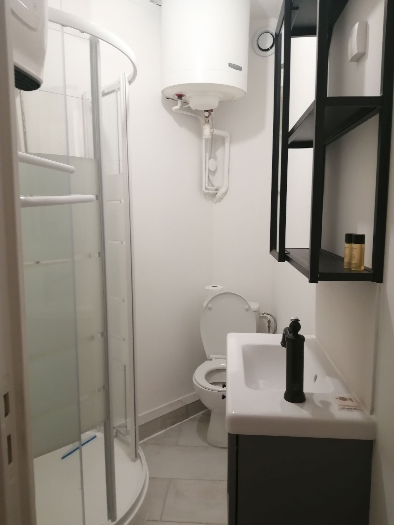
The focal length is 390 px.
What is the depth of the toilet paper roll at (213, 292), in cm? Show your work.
Edges: (204, 300), (223, 288)
Real size ≈ 14.3 cm
Size in pixels = √((223 - 204)² + (300 - 288)²) = 22 px
Depth = focal length × real size / size in pixels = 390 × 14.3 / 22 = 253.5 cm
